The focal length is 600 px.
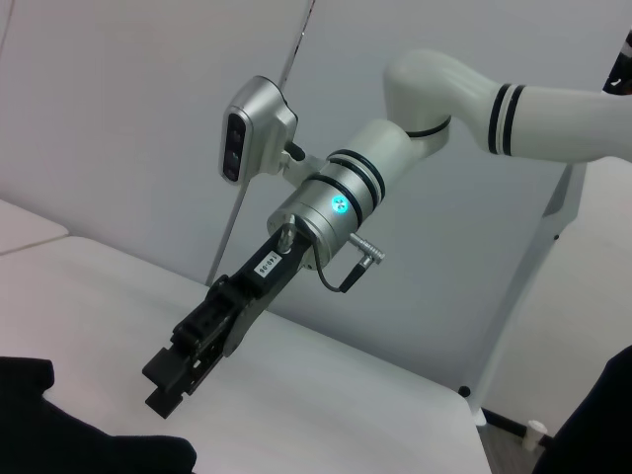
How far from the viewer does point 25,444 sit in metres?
0.390

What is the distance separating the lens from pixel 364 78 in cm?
74.4

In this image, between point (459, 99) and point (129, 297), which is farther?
point (129, 297)

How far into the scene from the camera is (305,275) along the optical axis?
802 millimetres

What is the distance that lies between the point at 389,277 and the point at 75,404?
43.7 cm

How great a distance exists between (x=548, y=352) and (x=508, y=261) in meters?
1.856

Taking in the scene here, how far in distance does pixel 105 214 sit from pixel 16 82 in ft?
0.680

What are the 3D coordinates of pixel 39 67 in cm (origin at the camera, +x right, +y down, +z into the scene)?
(-35.4, -22.7, 79.7)

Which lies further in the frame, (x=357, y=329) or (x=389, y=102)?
(x=357, y=329)

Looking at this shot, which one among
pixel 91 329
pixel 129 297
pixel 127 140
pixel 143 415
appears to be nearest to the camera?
pixel 143 415

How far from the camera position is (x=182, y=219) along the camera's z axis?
808 mm

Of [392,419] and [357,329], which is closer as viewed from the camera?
[392,419]

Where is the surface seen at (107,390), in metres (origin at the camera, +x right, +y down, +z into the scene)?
(-0.165, 0.123, 0.495)

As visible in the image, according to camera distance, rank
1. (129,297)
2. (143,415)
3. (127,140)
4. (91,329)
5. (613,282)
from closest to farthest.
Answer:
(143,415) → (91,329) → (129,297) → (127,140) → (613,282)

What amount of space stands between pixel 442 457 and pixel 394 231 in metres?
0.287

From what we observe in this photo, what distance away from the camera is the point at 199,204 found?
0.801 m

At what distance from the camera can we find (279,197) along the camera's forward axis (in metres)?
0.784

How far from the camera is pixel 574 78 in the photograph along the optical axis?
70.4 centimetres

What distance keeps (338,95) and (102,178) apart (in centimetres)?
33.5

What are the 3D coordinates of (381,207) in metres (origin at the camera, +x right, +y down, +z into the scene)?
(0.093, -0.042, 0.770)

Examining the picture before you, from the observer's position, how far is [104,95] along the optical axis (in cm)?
79.3

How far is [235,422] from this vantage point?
0.519m

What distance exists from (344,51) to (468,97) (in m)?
0.285
